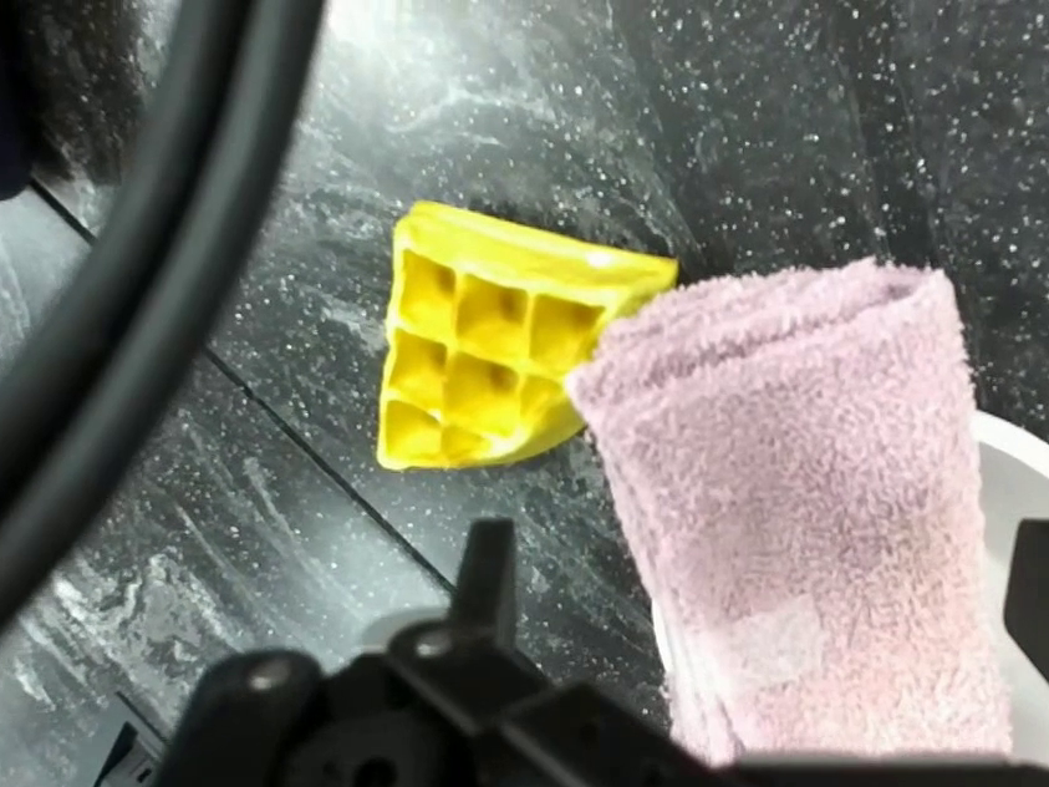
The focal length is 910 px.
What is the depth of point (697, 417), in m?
0.153
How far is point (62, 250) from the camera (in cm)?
37.1
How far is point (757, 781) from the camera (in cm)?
9.0
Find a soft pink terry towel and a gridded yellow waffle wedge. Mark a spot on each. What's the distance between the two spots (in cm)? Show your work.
Soft pink terry towel: at (804, 497), depth ≈ 15.7 cm
Gridded yellow waffle wedge: at (480, 348), depth ≈ 25.4 cm
Difference in the image plane ≈ 7.7 cm
Depth difference = 25.4 − 15.7 = 9.7 cm
Straight-line distance = √(difference in the image plane² + depth difference²) = √(7.7² + 9.7²) = 12.4 cm
